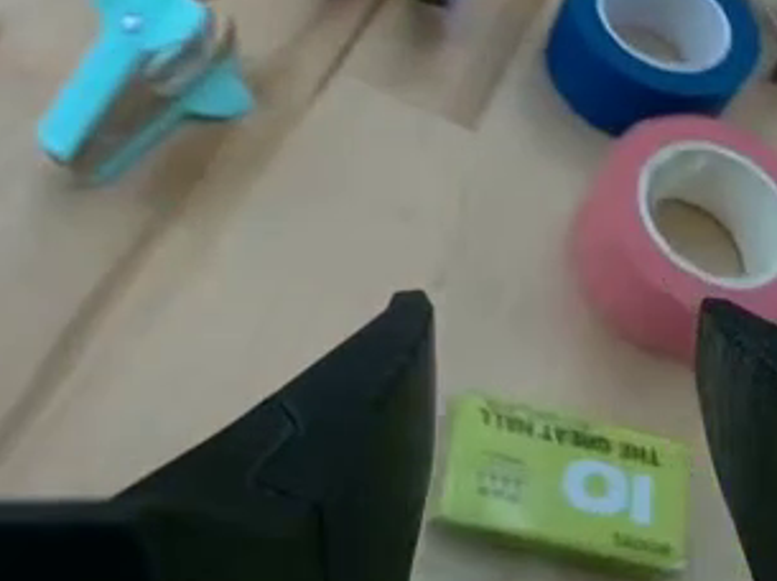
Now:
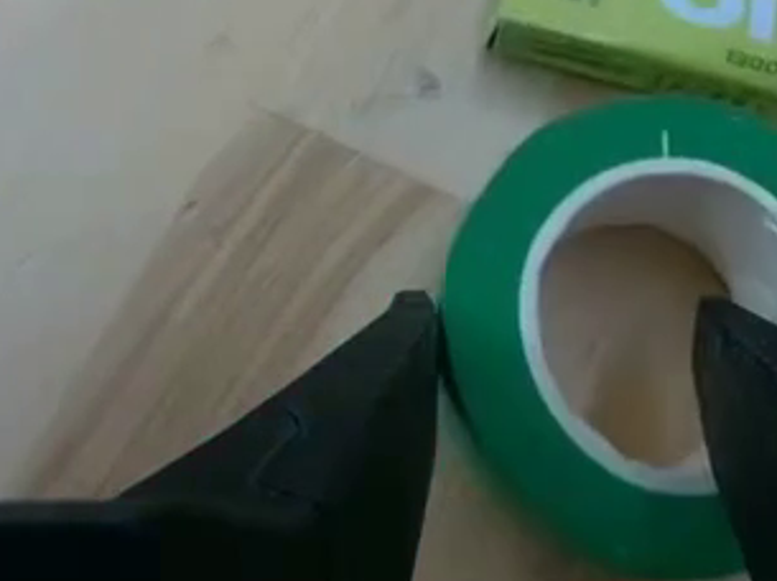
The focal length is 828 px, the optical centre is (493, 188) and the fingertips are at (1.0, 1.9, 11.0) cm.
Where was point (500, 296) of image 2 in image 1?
out of view
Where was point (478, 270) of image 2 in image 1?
out of view
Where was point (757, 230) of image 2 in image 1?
out of view
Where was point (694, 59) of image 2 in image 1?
[589, 543]
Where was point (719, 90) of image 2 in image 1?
[609, 565]
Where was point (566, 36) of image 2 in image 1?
[492, 529]
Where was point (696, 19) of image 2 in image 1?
[591, 508]
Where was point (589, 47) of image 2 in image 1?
[511, 536]
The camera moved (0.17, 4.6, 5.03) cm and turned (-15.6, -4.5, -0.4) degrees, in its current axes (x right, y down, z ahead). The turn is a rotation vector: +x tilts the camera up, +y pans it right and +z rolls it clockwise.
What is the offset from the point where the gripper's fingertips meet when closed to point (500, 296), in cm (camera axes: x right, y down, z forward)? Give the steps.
Match in image 1: out of view, so can't triangulate
Depth by eye ≈ 10.6 cm
Right of the camera = (x − centre x) × depth / focal length = (500 − 493) × 10.6 / 828 = 0.1 cm
Down from the camera = (y − centre y) × depth / focal length = (296 − 188) × 10.6 / 828 = 1.4 cm
From the fingertips = (right, down, depth) − fingertips = (0.1, 1.4, 10.6) − (1.0, 1.9, 11.0) = (-0.9, -0.5, -0.4) cm
Would the fingertips close on that exact spot? yes
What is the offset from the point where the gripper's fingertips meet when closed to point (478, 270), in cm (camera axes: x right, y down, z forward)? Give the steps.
Match in image 1: out of view, so can't triangulate
Depth by eye ≈ 10.8 cm
Right of the camera = (x − centre x) × depth / focal length = (478 − 493) × 10.8 / 828 = -0.2 cm
Down from the camera = (y − centre y) × depth / focal length = (270 − 188) × 10.8 / 828 = 1.1 cm
From the fingertips = (right, down, depth) − fingertips = (-0.2, 1.1, 10.8) − (1.0, 1.9, 11.0) = (-1.2, -0.8, -0.2) cm
Would the fingertips close on that exact spot? yes
